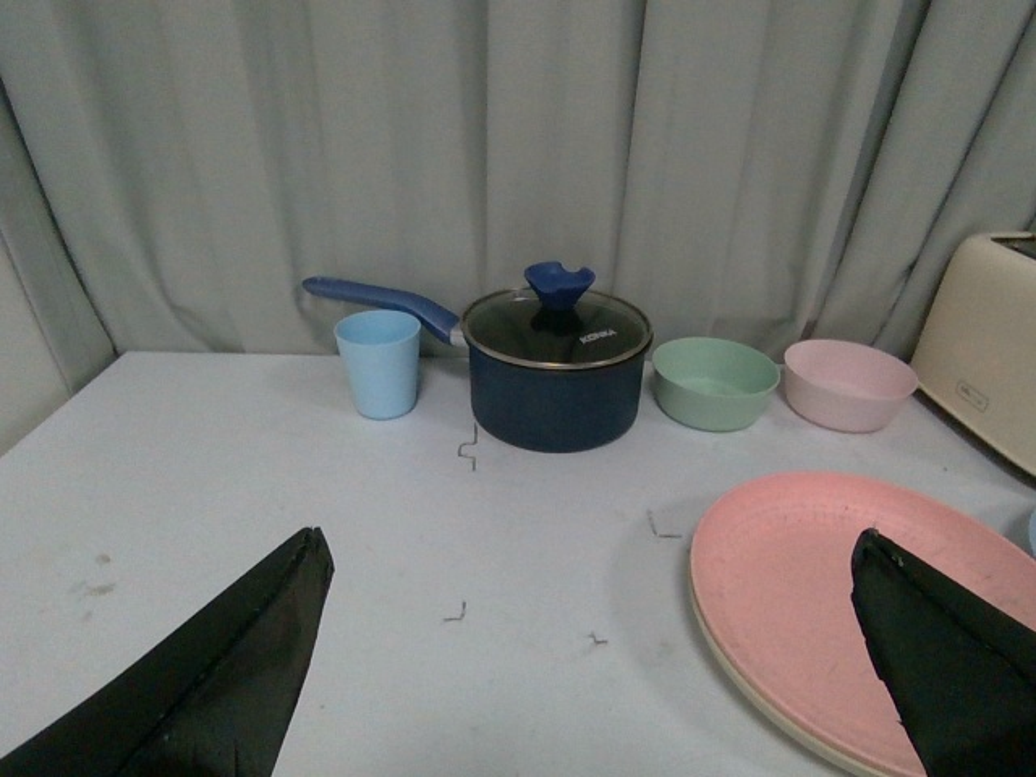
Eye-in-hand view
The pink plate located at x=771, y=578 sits 16.7 in from the camera.
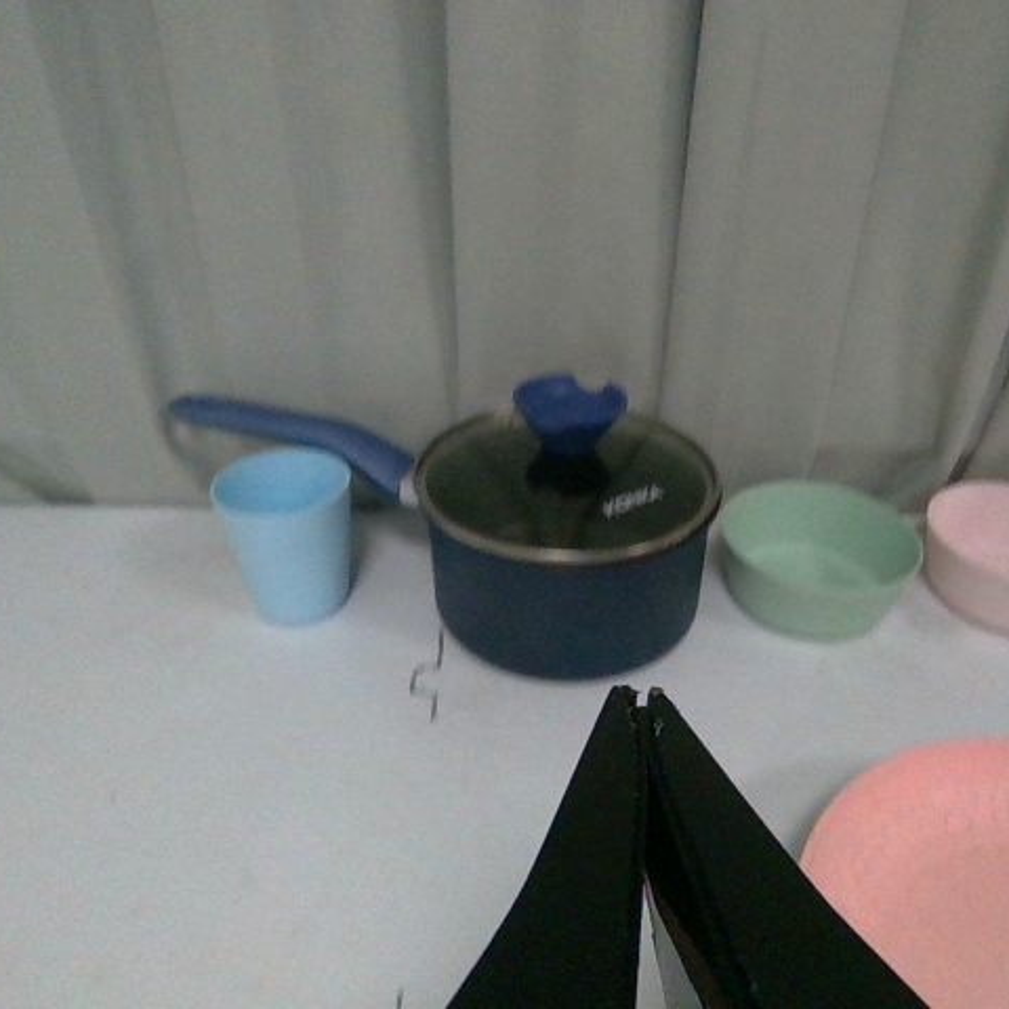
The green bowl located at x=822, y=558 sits 21.7 in from the camera.
